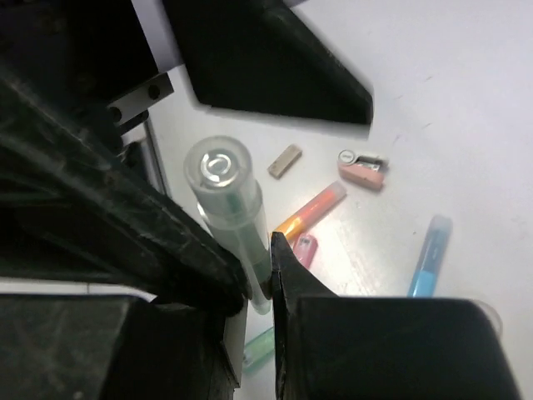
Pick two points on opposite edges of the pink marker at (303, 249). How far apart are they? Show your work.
Real size ≈ 2.6 cm
Edges: (294, 246), (314, 253)
Size in pixels = sqrt((314 - 294)^2 + (253 - 246)^2) = 21 px
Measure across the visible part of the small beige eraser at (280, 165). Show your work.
Real size ≈ 5.7 cm
Edges: (271, 175), (298, 147)
Size in pixels = sqrt((298 - 271)^2 + (175 - 147)^2) = 39 px
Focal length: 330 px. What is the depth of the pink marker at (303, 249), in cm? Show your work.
Distance = focal length * real size / size in pixels = 330 * 2.6 / 21 = 40.9 cm
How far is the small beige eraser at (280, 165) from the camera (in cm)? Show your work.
Distance = focal length * real size / size in pixels = 330 * 5.7 / 39 = 48.2 cm
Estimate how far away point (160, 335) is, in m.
0.04
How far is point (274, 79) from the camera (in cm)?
11.1
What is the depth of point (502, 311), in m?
0.34
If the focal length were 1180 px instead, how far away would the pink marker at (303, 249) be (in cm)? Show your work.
Distance = focal length * real size / size in pixels = 1180 * 2.6 / 21 = 146.1 cm
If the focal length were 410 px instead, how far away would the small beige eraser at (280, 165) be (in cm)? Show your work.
Distance = focal length * real size / size in pixels = 410 * 5.7 / 39 = 59.9 cm
